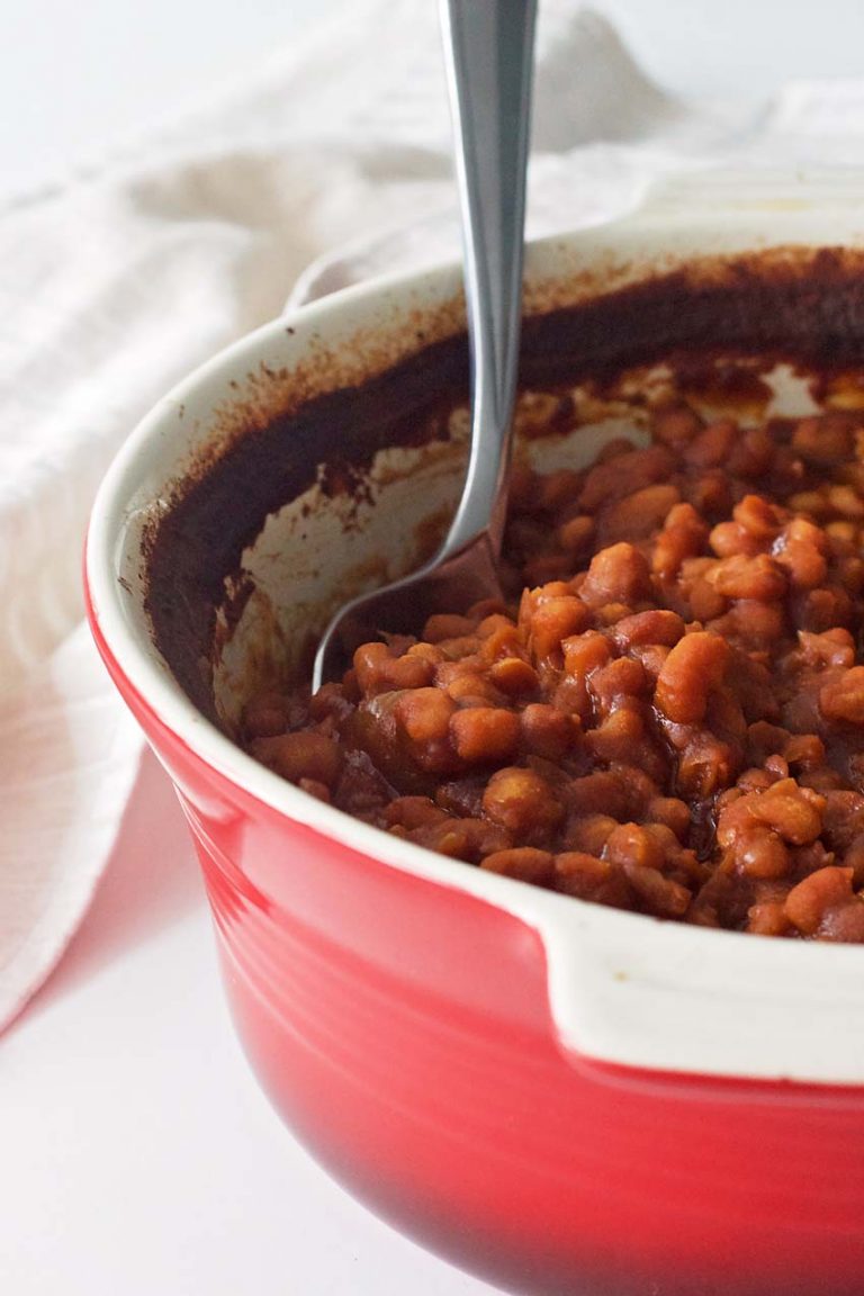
The real-world length of the brown bean at [691, 676] comes to approximately 1.2 centimetres.
From the lens, the brown bean at [691, 676] is about 28.0 centimetres away.
Edge to edge, the brown bean at [691, 676] spans 0.8 centimetres.
